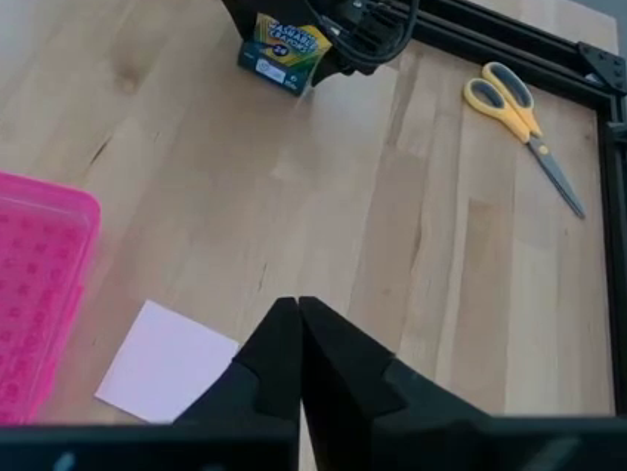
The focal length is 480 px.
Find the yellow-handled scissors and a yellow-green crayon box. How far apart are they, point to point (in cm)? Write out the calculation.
Yellow-handled scissors: at (497, 95), depth ≈ 52.1 cm
Yellow-green crayon box: at (283, 51), depth ≈ 44.6 cm
Difference in the image plane ≈ 24.1 cm
Depth difference = 52.1 - 44.6 = 7.5 cm
Straight-line distance = √(difference in the image plane² + depth difference²) = √(24.1² + 7.5²) = 25.2 cm
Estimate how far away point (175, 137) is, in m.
0.426
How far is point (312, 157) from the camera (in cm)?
44.6
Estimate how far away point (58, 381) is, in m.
0.323
